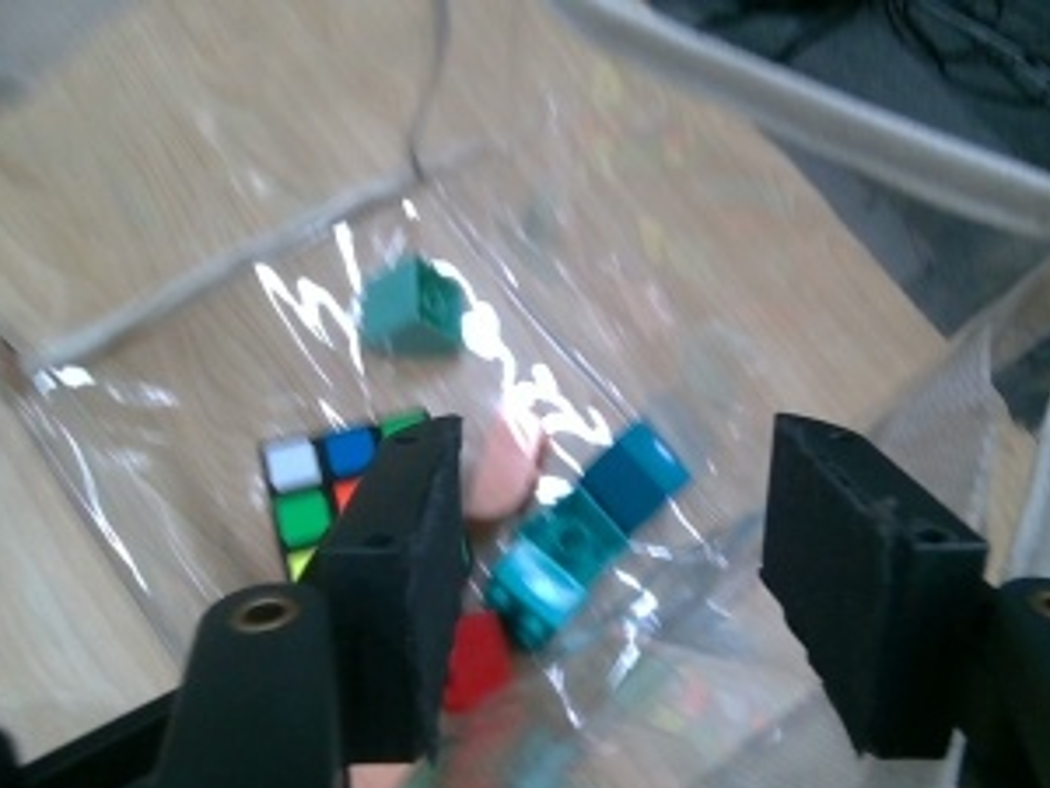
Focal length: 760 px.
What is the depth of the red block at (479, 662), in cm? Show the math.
True size: about 3.0 cm
Edge pixels: (479, 611), (479, 705)
Size in the image = 705 - 611 = 94 px
Distance from the camera = focal length * true size / size in the image = 760 * 3.0 / 94 = 24.3 cm
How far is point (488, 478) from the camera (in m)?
0.276
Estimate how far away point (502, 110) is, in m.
0.396
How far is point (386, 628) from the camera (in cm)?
6.9
